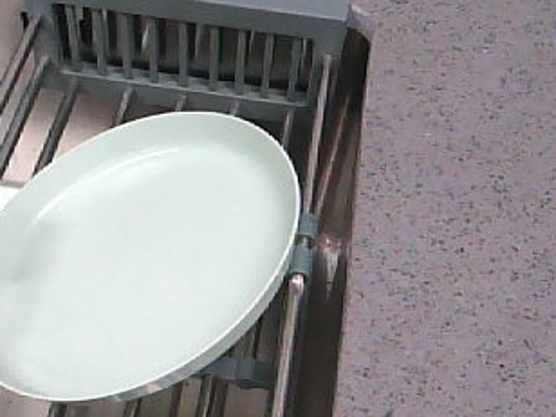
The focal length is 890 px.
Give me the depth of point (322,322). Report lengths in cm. around 40.0 centimeters
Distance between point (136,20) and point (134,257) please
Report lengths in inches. around 6.5 inches
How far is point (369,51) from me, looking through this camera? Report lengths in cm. around 51.1 centimeters
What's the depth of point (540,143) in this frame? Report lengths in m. around 0.464 meters
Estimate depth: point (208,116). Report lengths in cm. around 48.4 centimeters
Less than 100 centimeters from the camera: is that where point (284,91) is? yes
